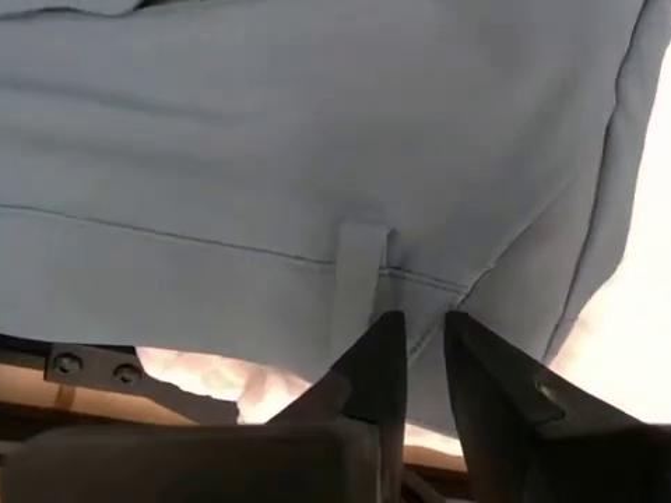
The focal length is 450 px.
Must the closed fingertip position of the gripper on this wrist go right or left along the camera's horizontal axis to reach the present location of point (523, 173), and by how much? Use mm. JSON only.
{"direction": "right", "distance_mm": 26}

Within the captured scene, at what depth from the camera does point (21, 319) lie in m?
0.14

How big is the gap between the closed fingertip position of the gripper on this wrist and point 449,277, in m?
0.02

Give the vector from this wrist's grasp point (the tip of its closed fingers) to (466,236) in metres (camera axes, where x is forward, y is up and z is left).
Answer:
(0.009, 0.024, -0.013)

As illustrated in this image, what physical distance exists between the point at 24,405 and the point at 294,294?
0.14 meters

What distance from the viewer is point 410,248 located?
119 millimetres

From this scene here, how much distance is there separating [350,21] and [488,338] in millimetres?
77

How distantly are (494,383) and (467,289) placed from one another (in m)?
0.05

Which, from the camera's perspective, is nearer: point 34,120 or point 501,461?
point 501,461

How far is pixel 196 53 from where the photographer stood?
4.27 inches

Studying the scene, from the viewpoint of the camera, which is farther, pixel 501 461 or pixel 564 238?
pixel 564 238

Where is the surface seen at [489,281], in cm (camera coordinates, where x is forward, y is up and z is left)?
(11.8, -0.8, -4.2)

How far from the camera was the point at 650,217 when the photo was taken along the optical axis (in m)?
0.15

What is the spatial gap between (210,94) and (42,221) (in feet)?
0.20

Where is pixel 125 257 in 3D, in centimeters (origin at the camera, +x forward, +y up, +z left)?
(13.2, -0.2, 5.8)

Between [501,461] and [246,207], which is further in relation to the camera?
[246,207]

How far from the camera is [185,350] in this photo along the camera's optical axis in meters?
0.14

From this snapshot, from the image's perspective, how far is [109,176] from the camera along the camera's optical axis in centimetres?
12.4

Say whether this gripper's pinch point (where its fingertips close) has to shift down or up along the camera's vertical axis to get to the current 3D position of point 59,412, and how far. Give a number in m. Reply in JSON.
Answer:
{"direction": "down", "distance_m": 0.047}

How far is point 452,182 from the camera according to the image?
0.12 m

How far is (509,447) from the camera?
0.06 metres

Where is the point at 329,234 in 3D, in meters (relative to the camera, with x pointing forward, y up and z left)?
(0.122, 0.005, 0.001)

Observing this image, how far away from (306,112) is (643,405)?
0.609 feet

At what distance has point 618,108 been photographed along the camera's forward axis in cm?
10.6

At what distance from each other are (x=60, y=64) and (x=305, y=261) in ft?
0.24
